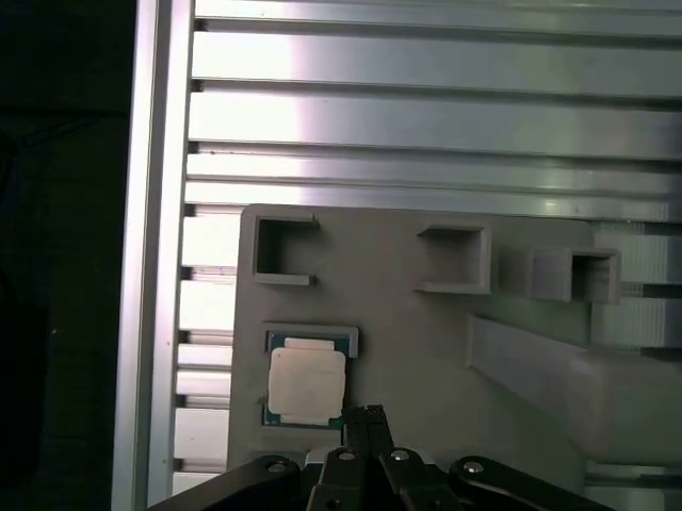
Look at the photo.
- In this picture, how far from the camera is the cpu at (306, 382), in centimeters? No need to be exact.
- 24 centimeters.
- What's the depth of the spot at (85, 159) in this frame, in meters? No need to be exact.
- 1.11 meters.
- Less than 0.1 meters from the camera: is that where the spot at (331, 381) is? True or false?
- False.
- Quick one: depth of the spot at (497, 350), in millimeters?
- 212 millimeters.
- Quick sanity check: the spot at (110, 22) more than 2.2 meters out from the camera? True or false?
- False.
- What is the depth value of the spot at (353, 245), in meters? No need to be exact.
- 0.26 meters.
